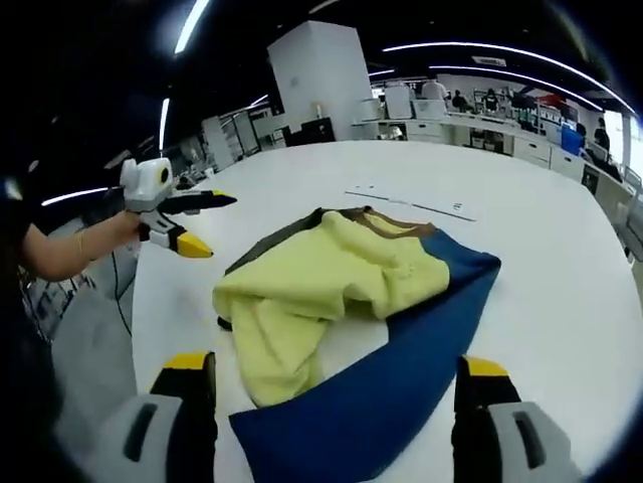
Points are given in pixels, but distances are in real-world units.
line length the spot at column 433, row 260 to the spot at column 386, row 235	10.0 centimetres
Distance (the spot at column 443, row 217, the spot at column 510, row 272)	15.0 centimetres
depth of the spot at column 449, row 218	31.0 centimetres
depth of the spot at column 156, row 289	36.0 centimetres
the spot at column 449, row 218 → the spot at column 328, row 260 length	23.5 centimetres
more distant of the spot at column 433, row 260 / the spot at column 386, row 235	The spot at column 386, row 235
